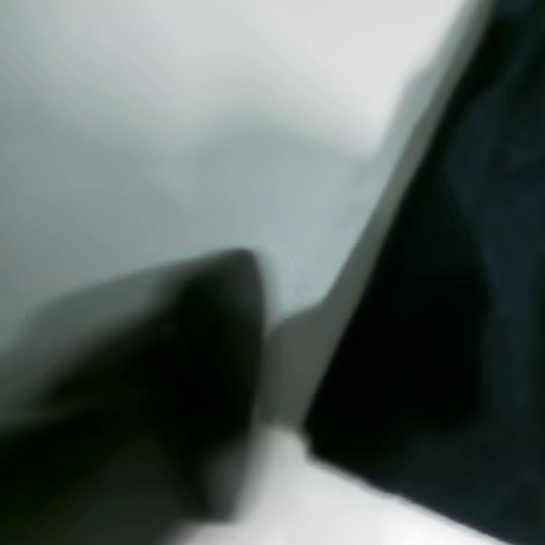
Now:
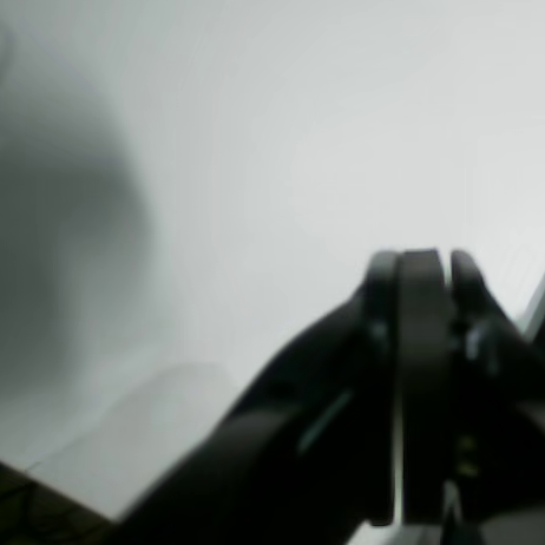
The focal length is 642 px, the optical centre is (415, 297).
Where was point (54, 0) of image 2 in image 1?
out of view
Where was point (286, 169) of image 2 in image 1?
out of view
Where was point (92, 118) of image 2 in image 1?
out of view
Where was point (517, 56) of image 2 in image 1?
[150, 4]
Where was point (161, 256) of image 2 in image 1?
out of view
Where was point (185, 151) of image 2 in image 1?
out of view
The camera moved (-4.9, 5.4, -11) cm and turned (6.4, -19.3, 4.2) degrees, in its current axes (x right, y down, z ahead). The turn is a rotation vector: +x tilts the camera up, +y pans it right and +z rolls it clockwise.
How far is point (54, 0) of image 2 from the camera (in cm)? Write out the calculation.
Match in image 1: out of view, so can't triangulate
Estimated depth ≈ 23.5 cm
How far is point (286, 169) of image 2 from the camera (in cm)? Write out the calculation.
Match in image 1: out of view, so can't triangulate
Estimated depth ≈ 23.3 cm
